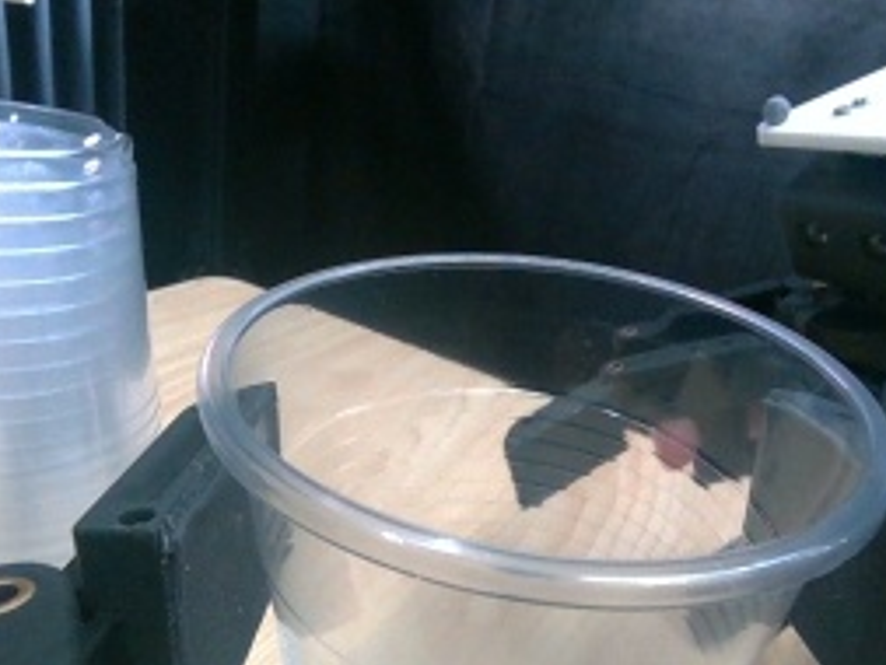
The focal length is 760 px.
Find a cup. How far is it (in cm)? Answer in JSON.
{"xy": [513, 593], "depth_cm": 6.3}
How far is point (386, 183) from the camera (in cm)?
140.9
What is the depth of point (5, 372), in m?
0.13
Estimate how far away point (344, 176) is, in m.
1.44
